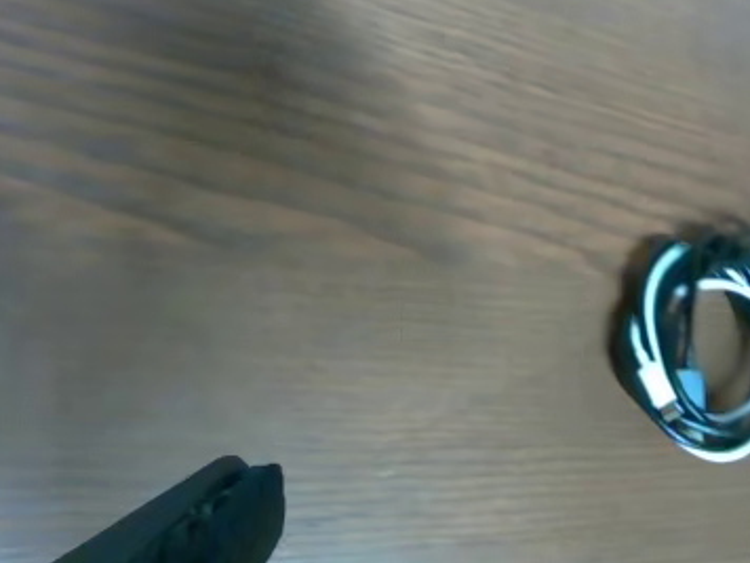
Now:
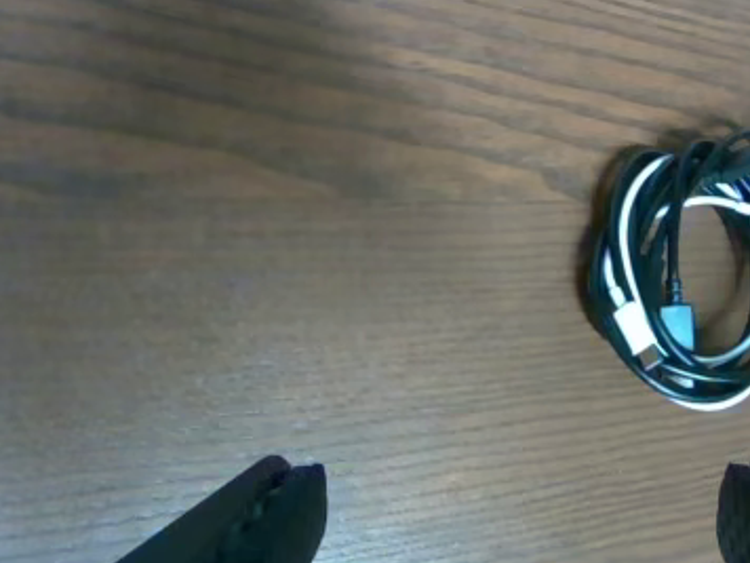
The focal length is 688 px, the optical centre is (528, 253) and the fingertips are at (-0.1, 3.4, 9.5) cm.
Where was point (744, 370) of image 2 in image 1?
[747, 429]
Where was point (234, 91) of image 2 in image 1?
[345, 172]
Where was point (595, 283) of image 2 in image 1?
[623, 346]
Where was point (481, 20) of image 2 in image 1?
[538, 126]
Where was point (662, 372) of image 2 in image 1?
[678, 424]
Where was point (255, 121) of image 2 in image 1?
[360, 196]
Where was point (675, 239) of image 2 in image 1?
[690, 314]
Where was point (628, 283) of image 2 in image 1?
[652, 347]
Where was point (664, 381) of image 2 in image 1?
[679, 432]
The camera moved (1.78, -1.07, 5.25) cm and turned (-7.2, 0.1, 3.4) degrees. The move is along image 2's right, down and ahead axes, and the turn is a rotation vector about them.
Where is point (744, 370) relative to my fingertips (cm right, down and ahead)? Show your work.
Match in image 1: (747, 429)
Lens distortion: small
Without the rotation = (747, 429) rotated by (7.2, -0.1, -3.4) degrees = (748, 326)
Disparity in y = 326 - 370 = -44 px
Pixels from centre = 326 - 253 = 73 px
Depth = (focal length * move down - pixels from centre * move ahead) / disparity = (688 * (-1.07) - 73 * 5.25) / (-44) = (-736.16 - 383.25) / (-44) = -1119.41 / (-44) = 25.4 cm
Right of the camera = (x - centre x) * depth / focal length = (744 - 528) * 25.4 / 688 = 8.0 cm
Down from the camera = (y - centre y) * depth / focal length = (370 - 253) * 25.4 / 688 = 4.3 cm
Offset = (right, down, depth) - fingertips = (8.0, 4.3, 25.4) - (-0.1, 3.4, 9.5) = (8.1, 0.9, 15.9) cm
Would the fingertips close on that exact spot? no
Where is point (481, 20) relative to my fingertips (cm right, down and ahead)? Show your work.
Match in image 1: (538, 126)
Lens distortion: small
Without the rotation = (538, 126) rotated by (7.2, -0.1, -3.4) degrees = (527, 34)
Disparity in x = 527 - 481 = 46 px
Pixels from centre = 527 - 528 = -1 px
Depth = (focal length * move right - pixels from centre * move ahead) / disparity = (688 * 1.78 - (-1) * 5.25) / 46 = (1224.64 - (-5.25)) / 46 = 1229.89 / 46 = 26.7 cm
Right of the camera = (x - centre x) * depth / focal length = (481 - 528) * 26.7 / 688 = -1.8 cm
Down from the camera = (y - centre y) * depth / focal length = (20 - 253) * 26.7 / 688 = -9.0 cm
Offset = (right, down, depth) - fingertips = (-1.8, -9.0, 26.7) - (-0.1, 3.4, 9.5) = (-1.7, -12.4, 17.2) cm
Would the fingertips close on that exact spot? no
